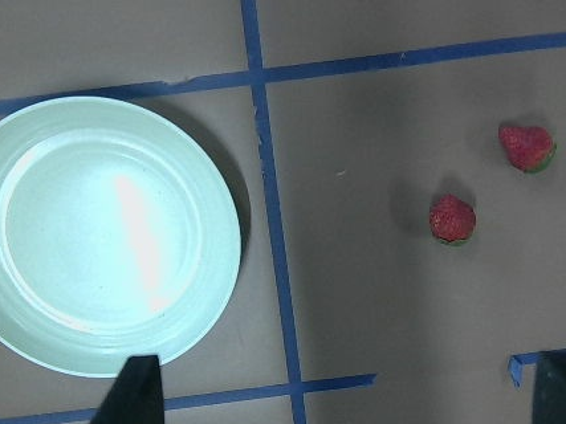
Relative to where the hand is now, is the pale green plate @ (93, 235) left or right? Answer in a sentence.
Measured against the claw, the pale green plate @ (93, 235) lies left.
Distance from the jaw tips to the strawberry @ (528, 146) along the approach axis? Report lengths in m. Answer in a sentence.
Along where the gripper points, the separation between its tips and the strawberry @ (528, 146) is 0.268 metres.
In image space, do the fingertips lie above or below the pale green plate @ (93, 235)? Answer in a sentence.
In the camera image, the fingertips are below the pale green plate @ (93, 235).
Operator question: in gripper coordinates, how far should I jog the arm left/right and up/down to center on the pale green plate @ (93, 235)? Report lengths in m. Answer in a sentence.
In the gripper's frame, pointing the fingers straight at the pale green plate @ (93, 235) calls for a shift of 0.165 metres to the left and 0.030 metres down.
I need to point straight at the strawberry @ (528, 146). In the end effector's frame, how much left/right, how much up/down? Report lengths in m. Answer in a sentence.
Aligning the claw with the strawberry @ (528, 146) in the gripper frame takes 0.133 metres to the right and 0.034 metres up.
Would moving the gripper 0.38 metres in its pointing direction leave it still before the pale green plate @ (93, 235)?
nope
